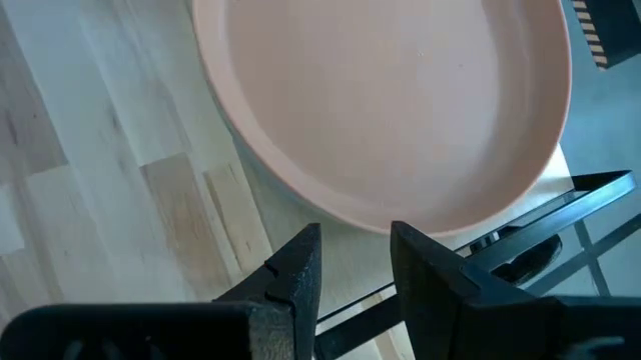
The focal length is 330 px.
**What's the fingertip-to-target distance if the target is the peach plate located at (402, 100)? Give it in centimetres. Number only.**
9.1

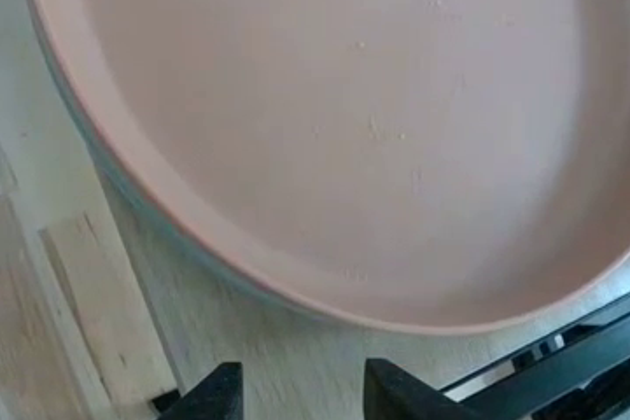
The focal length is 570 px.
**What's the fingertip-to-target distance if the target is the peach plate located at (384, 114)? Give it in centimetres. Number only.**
8.1

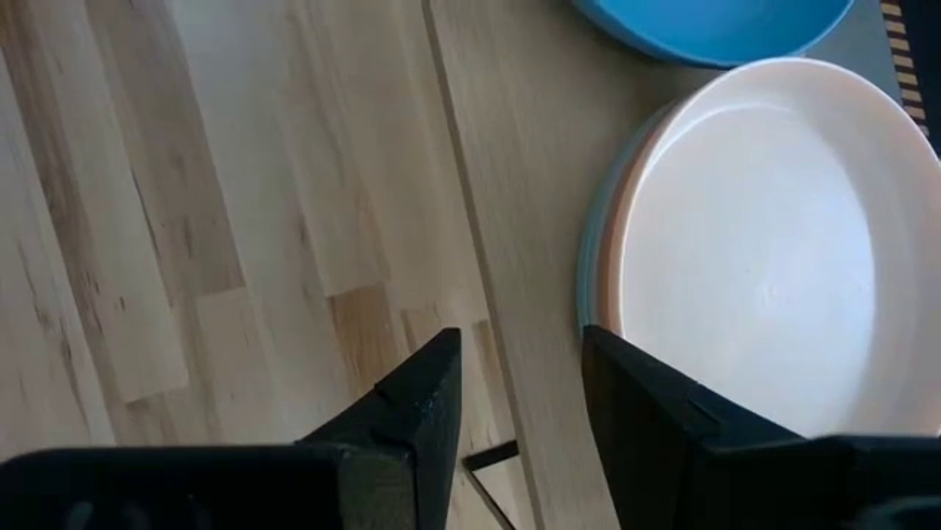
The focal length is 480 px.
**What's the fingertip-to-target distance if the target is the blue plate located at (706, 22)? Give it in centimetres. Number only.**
18.7

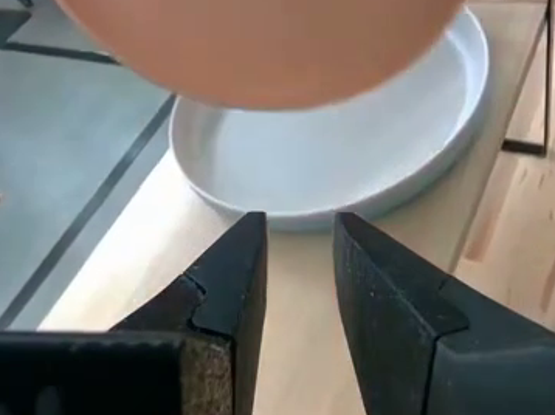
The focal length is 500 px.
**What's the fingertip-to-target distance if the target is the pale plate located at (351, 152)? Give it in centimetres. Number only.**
17.4

